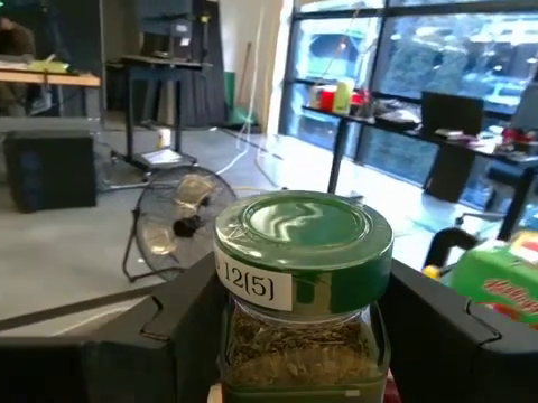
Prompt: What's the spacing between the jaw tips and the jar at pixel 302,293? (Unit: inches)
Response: 1.4 in

